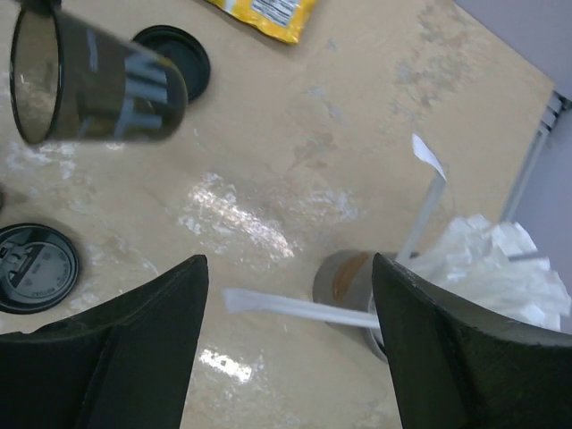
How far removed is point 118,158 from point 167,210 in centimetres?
8.0

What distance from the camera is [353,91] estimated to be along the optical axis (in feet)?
1.544

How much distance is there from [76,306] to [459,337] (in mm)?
411

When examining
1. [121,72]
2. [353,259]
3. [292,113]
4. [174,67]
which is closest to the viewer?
[121,72]

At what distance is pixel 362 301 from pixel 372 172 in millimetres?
216

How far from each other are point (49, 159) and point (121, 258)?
133mm

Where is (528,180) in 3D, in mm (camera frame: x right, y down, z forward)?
(378, -64, 559)

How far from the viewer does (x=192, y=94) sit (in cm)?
40.8

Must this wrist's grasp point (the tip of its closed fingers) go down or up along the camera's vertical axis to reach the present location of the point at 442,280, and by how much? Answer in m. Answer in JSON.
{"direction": "down", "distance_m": 0.025}

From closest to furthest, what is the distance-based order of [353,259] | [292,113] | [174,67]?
1. [174,67]
2. [353,259]
3. [292,113]

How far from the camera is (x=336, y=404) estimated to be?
1.434 feet

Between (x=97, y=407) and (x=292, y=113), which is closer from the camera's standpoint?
(x=97, y=407)

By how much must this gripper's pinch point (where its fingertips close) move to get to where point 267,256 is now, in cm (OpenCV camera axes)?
(-3.0, 2.7, 28.0)

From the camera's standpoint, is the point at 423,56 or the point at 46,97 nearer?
the point at 46,97

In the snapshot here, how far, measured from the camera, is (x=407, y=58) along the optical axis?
0.494 m

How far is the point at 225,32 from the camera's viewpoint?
43.4cm

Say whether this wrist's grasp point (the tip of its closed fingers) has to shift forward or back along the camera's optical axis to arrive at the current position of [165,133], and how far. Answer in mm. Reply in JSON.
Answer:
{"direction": "forward", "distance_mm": 128}

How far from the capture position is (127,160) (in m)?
0.398

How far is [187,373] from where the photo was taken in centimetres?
12.1

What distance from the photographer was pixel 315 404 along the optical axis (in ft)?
1.413

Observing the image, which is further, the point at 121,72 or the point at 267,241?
the point at 267,241

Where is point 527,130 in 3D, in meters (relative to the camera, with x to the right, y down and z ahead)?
(0.363, -0.138, 0.538)

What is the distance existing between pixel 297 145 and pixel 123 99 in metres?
0.247

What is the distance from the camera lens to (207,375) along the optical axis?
1.323 ft

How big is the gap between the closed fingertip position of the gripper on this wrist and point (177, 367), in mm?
60

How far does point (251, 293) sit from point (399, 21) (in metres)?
0.427

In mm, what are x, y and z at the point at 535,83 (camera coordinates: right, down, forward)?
(382, -215, 547)
